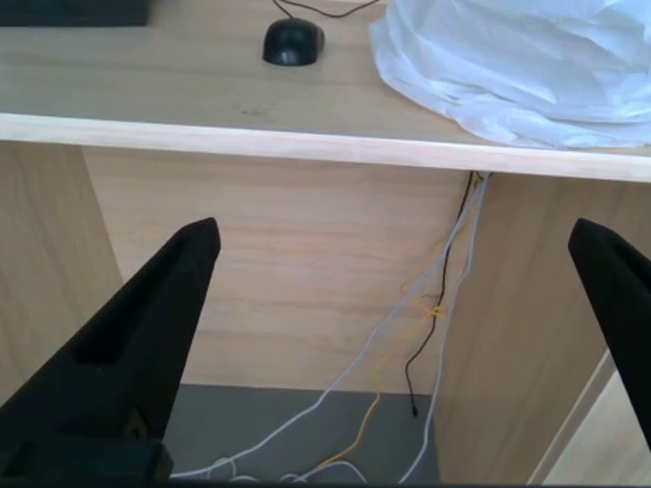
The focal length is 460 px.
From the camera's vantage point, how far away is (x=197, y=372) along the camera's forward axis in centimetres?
125.9

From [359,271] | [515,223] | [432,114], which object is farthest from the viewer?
[359,271]

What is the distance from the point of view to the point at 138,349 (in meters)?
0.084

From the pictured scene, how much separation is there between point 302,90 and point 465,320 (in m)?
0.684

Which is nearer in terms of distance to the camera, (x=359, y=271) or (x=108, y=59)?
(x=108, y=59)

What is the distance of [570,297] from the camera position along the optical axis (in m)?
0.498

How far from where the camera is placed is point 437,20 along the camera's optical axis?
30.2 cm

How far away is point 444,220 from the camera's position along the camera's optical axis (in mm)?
888

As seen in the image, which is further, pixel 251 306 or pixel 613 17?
pixel 251 306

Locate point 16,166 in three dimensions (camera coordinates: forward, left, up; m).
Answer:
(0.718, 0.466, 0.117)

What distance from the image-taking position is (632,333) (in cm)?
9.4

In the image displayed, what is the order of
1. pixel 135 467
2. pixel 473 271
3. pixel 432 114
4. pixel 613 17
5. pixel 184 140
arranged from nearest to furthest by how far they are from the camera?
pixel 135 467
pixel 613 17
pixel 184 140
pixel 432 114
pixel 473 271

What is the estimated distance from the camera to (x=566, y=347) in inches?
19.76

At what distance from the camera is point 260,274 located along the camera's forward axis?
3.341 ft

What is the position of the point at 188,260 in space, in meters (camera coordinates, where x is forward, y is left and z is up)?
(0.110, 0.032, -0.004)

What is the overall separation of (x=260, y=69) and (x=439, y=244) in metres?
0.617

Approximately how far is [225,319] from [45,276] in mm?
411

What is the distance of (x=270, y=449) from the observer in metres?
1.115

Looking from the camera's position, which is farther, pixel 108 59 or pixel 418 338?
pixel 418 338

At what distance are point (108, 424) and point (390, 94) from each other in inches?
13.12

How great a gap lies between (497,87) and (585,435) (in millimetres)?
408

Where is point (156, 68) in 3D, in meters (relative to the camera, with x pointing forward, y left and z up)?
(0.393, 0.142, 0.148)

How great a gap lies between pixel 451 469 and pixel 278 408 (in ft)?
1.514
